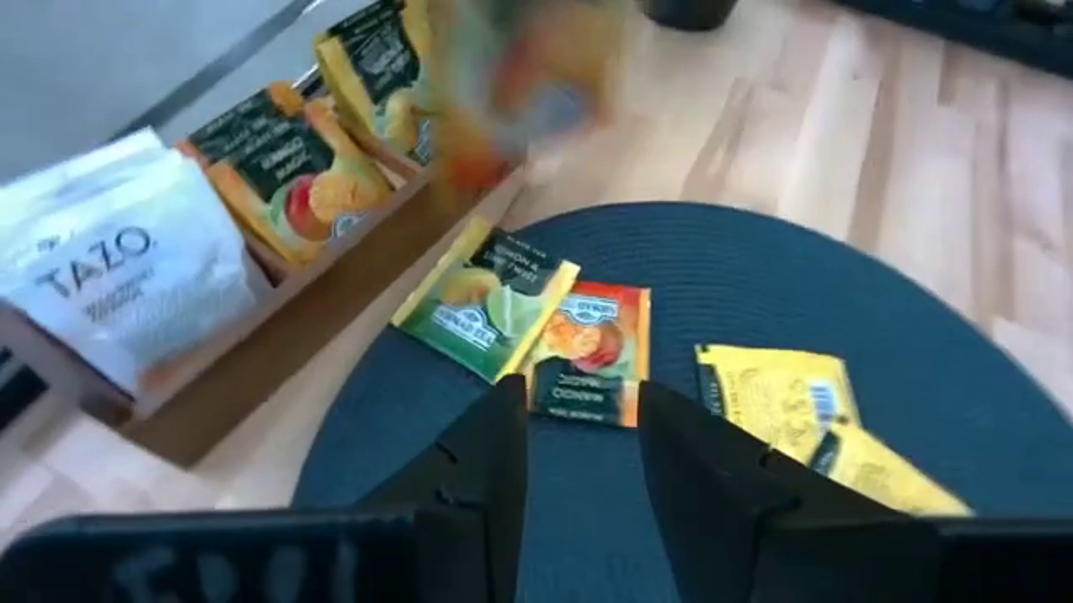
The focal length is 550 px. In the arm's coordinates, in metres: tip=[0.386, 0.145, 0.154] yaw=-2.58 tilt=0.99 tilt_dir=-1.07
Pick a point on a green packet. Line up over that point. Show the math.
Green packet: pixel (478, 309)
Spot straight below the gripper: (538, 553)
Offset right in the image ≈ -0.031 m
Offset up in the image ≈ 0.109 m
Image right, in the arm's axes = (cos(yaw), sin(yaw)) = (cos(-2.58), sin(-2.58)) = (-0.846, -0.533)
Image up, in the arm's axes = (-sin(yaw), cos(yaw)) = (0.533, -0.846)
Move = offset right * image right + offset up * image up = -0.031 * (-0.846, -0.533) + 0.109 * (0.533, -0.846) = (0.084, -0.076) m
Goal = tip + move = (0.386, 0.145) + (0.084, -0.076) = (0.470, 0.069) m
Length of the move = sqrt(0.084^2 + (-0.076)^2) = 0.113 m
Already lined up (within 0.02 m)? 0.113 >= 0.02, so no
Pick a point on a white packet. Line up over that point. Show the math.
White packet: pixel (136, 290)
Spot straight below the gripper: (538, 553)
Offset right in the image ≈ -0.154 m
Offset up in the image ≈ 0.073 m
Image right, in the arm's axes = (cos(yaw), sin(yaw)) = (cos(-2.58), sin(-2.58)) = (-0.846, -0.533)
Image up, in the arm's axes = (-sin(yaw), cos(yaw)) = (0.533, -0.846)
Move = offset right * image right + offset up * image up = -0.154 * (-0.846, -0.533) + 0.073 * (0.533, -0.846) = (0.169, 0.020) m
Goal = tip + move = (0.386, 0.145) + (0.169, 0.020) = (0.555, 0.165) m
Length of the move = sqrt(0.169^2 + 0.020^2) = 0.170 m
Already lined up (within 0.02 m)? 0.170 >= 0.02, so no
